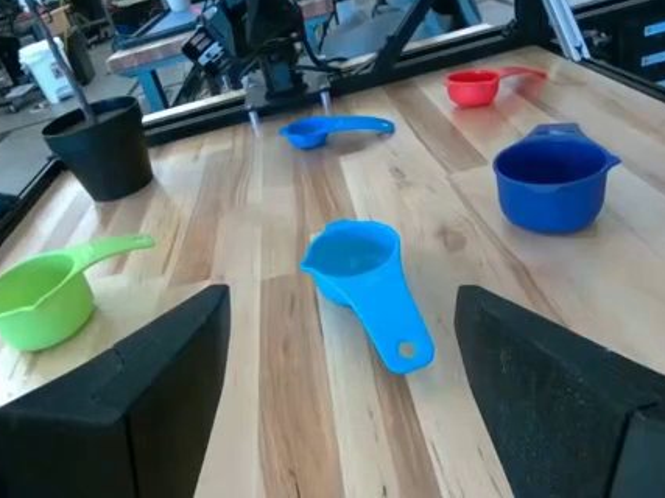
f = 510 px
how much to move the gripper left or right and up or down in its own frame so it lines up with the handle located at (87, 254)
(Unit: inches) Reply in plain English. Move the gripper 7.3 inches left and 4.3 inches down.
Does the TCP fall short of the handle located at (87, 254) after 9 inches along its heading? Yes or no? Yes.
